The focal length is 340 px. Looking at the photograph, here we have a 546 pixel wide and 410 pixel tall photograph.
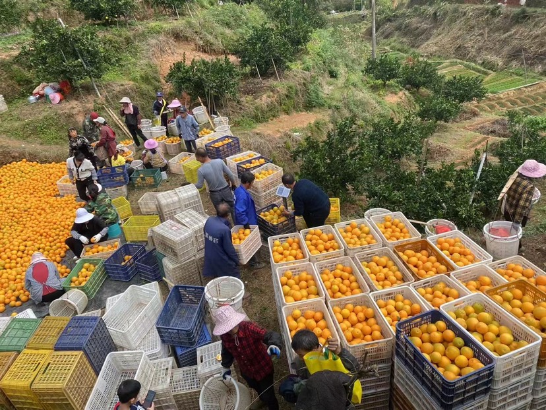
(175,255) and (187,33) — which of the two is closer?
(175,255)

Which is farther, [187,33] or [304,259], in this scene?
[187,33]

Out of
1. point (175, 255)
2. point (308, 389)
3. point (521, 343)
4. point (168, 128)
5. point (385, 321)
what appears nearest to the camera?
point (308, 389)

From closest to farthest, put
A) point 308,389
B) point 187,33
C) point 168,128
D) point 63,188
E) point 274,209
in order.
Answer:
point 308,389
point 274,209
point 63,188
point 168,128
point 187,33

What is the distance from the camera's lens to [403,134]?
13.5 m

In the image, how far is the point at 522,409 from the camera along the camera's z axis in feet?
11.4

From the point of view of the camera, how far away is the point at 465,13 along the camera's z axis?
48.0 metres

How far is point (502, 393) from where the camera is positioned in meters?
3.23

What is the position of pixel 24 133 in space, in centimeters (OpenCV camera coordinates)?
(-898, -259, 1238)

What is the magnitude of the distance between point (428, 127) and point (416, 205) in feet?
26.4

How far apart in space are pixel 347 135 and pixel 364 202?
2.24 meters

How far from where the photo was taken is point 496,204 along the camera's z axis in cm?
841

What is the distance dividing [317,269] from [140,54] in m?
15.7

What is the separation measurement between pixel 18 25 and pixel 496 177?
69.8ft

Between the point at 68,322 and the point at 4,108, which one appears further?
the point at 4,108

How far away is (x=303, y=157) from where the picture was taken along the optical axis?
10.6 meters

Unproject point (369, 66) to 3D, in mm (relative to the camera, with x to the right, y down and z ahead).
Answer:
(7640, -10926, 27062)

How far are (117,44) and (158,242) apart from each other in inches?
543

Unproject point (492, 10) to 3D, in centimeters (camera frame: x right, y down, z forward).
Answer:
(2869, -2550, 4478)

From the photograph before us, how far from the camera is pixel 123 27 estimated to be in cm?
1742

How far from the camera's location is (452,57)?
153 feet

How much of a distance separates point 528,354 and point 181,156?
383 inches

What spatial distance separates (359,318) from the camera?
166 inches
